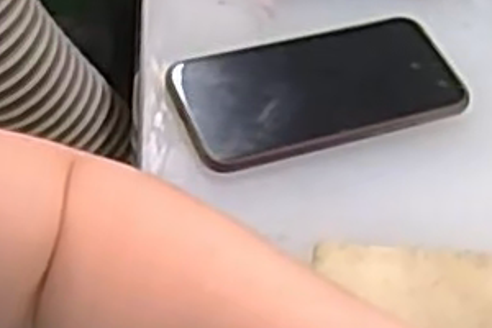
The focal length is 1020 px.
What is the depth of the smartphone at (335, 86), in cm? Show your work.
Edge pixels: (183, 124), (451, 66)
Real size parallel to the image plane ≈ 15.2 cm
Size in pixels = √((451 - 183)² + (124 - 66)²) = 274 px
Depth = focal length · real size / size in pixels = 1020 · 15.2 / 274 = 56.6 cm
